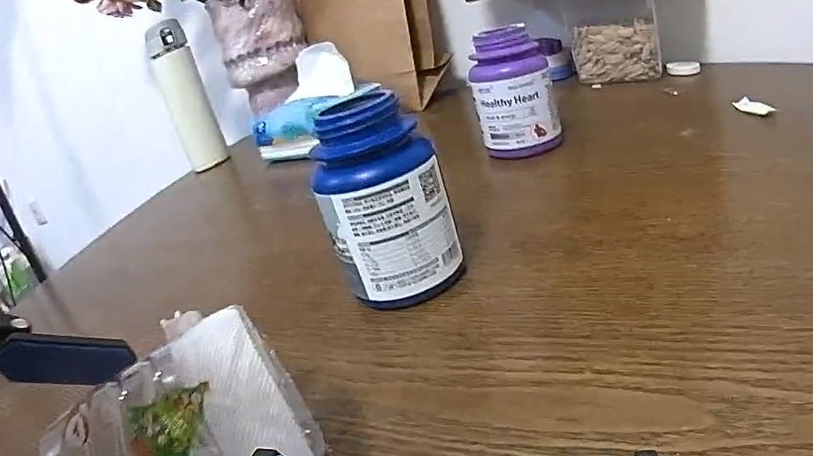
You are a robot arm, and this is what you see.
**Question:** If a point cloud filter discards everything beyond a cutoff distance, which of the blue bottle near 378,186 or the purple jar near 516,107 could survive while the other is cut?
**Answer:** The blue bottle

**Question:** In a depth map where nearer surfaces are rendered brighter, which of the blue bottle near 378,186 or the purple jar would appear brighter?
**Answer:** The blue bottle

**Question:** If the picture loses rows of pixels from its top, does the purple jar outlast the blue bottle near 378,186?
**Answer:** No

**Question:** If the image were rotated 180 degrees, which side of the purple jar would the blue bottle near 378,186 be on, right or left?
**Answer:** Right

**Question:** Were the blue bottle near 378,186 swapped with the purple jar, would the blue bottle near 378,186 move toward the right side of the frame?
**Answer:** Yes

